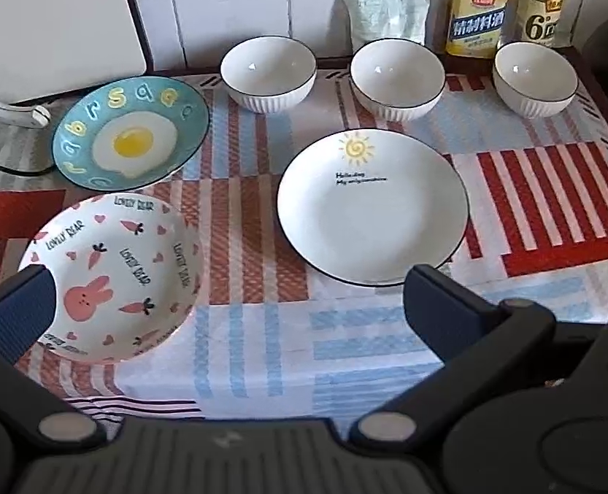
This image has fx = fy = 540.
| estimated depth of the surface at <241, 41> (centimetres) | 70.5 |
| the surface at <328, 354> minus the surface at <47, 402> depth (centimetres) | 43.7 |
| the surface at <428, 114> depth beyond the surface at <438, 411> (centimetres) | 60.0 |
| further back: the surface at <488, 441> or the surface at <414, 373> | surface at <414, 373> |
| 3D dist the surface at <47, 402> to the surface at <328, 354> (centimetres) | 44.8 |
